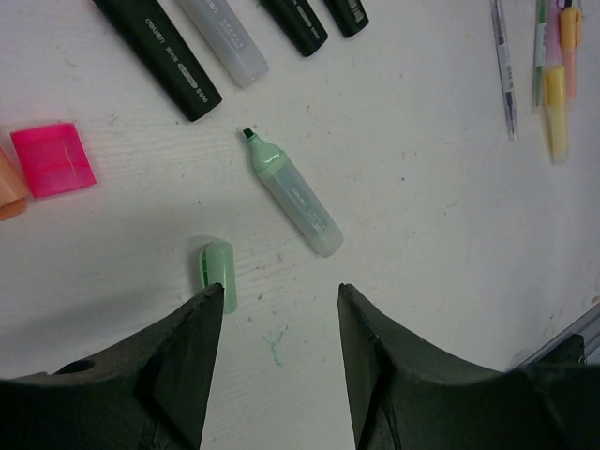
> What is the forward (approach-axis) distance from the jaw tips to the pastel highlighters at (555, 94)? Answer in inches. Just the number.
12.3
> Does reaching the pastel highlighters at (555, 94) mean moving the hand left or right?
right
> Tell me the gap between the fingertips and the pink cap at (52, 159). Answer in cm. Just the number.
12.1
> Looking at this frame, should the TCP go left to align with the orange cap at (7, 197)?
Yes.
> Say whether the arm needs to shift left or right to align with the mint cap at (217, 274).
left
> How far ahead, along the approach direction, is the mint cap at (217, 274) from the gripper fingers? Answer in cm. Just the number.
3.7
